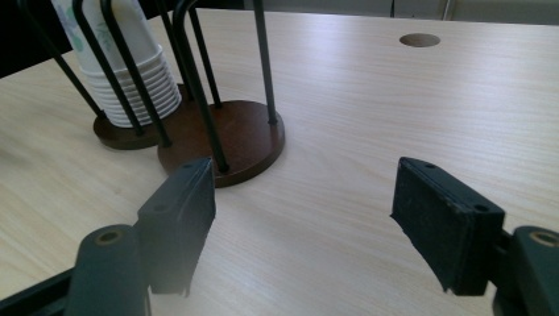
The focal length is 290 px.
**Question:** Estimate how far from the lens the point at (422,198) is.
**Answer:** 8.4 centimetres

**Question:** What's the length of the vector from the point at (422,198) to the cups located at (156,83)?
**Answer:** 24.1 centimetres

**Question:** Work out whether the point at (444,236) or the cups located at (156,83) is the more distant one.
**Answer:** the cups located at (156,83)

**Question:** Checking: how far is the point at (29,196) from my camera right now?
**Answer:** 22.8 centimetres

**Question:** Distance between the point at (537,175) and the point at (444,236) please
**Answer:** 16.8 centimetres

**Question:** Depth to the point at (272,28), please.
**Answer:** 47.6 centimetres

